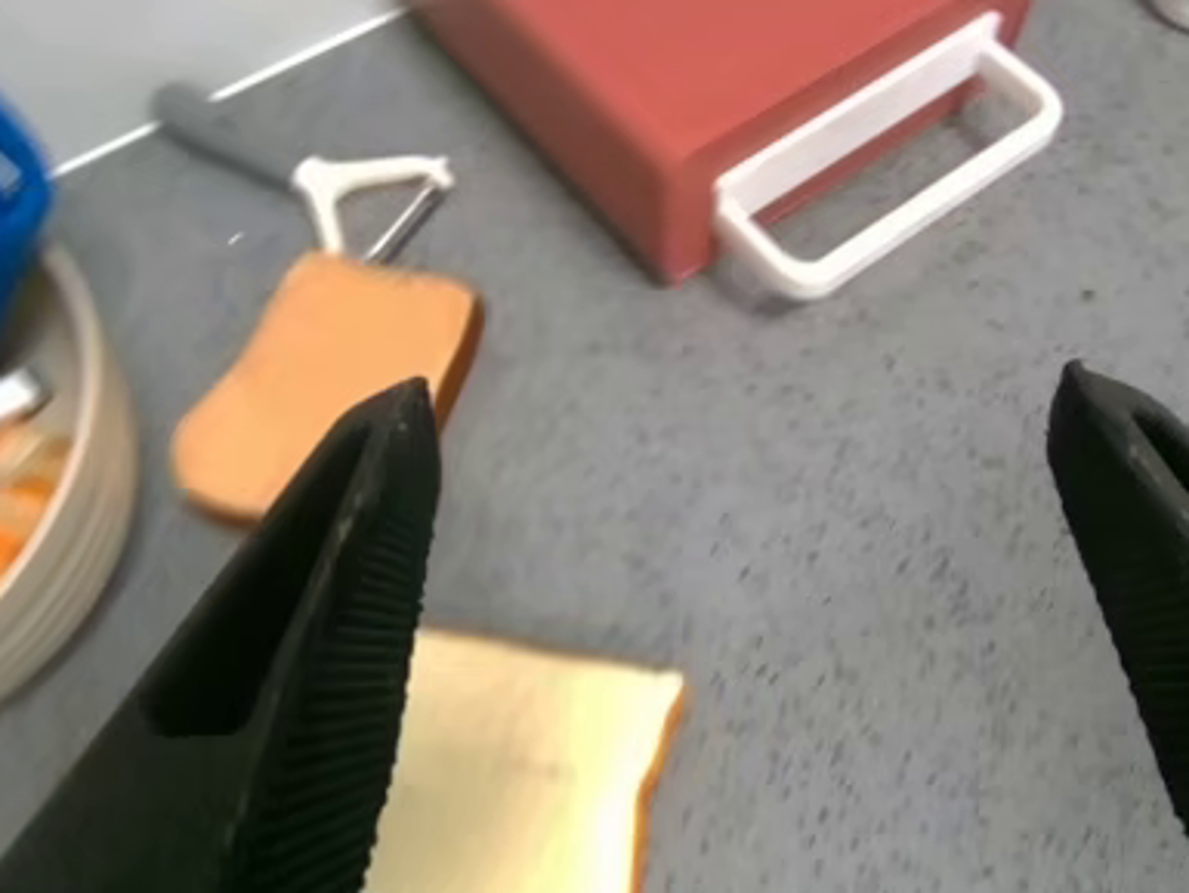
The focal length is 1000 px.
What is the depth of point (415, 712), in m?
0.327
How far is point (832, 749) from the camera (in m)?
0.339
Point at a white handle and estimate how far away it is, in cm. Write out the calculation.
Position in the image: (968, 54)
Edge pixels: (844, 100), (927, 223)
Apparent size = √((927 - 844)² + (223 - 100)²) = 148 px
Actual size ≈ 5.9 cm
Depth = focal length · actual size / apparent size = 1000 · 5.9 / 148 = 39.9 cm
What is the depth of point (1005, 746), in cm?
33.9
